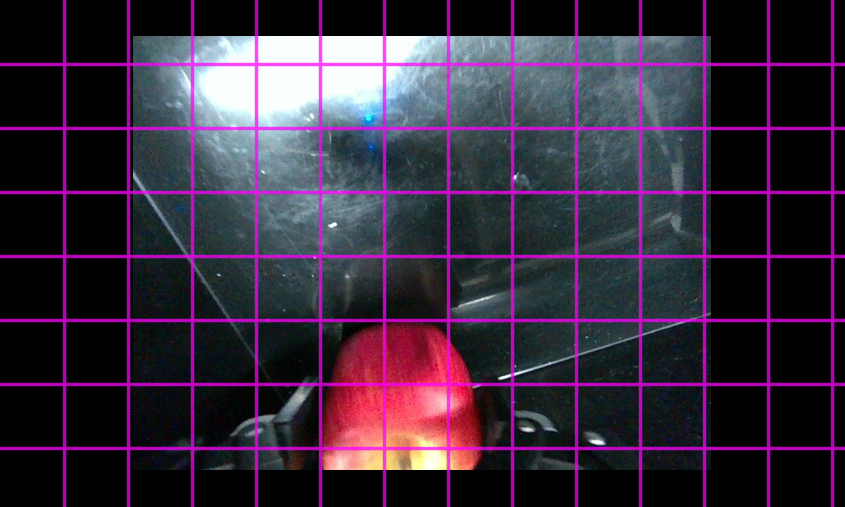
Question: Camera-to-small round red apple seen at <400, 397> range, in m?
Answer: About 0.126 metres

